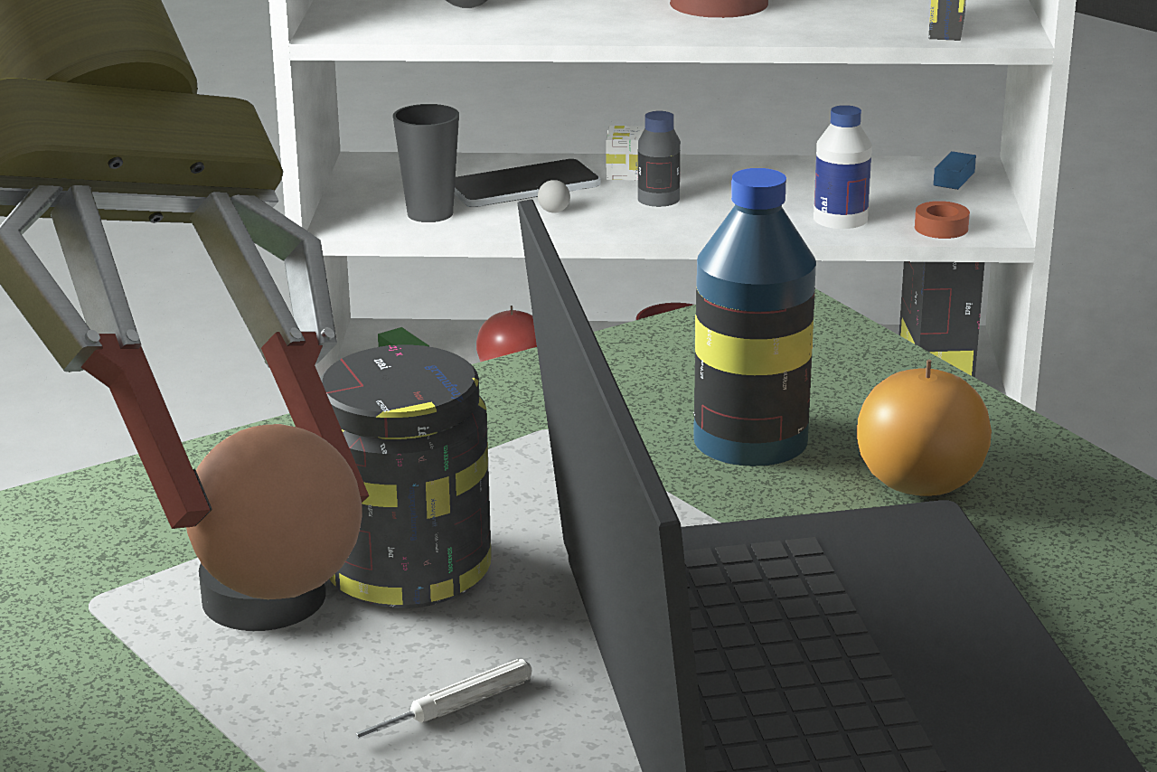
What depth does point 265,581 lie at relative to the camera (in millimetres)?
665

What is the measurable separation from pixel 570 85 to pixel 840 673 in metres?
3.58

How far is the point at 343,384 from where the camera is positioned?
1.05 meters

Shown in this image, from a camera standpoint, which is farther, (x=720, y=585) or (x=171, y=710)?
(x=720, y=585)

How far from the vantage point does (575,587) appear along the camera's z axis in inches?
43.04

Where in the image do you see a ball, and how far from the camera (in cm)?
(276,512), 65.6 cm

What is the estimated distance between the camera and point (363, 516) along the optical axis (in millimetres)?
1049

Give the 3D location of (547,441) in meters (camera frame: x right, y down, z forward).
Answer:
(-0.018, 0.033, 1.237)

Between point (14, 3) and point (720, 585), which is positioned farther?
point (720, 585)

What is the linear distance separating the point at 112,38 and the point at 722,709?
0.43 m

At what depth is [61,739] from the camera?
3.215 ft

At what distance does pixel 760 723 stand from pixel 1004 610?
16.0cm

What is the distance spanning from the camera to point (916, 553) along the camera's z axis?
109.7 cm

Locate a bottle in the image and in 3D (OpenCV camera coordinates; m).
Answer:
(754,329), at (0.098, -0.031, 1.172)

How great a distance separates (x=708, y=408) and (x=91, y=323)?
573 millimetres

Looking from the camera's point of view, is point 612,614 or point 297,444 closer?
point 297,444

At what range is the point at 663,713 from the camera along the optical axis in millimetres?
833

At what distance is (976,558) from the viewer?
1.09 metres

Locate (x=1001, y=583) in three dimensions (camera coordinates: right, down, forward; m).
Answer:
(0.215, 0.100, 1.071)
